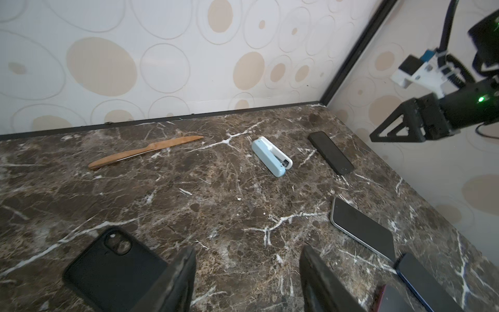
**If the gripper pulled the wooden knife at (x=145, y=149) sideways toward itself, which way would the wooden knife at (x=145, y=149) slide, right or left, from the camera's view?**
right

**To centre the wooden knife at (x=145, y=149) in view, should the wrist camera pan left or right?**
left

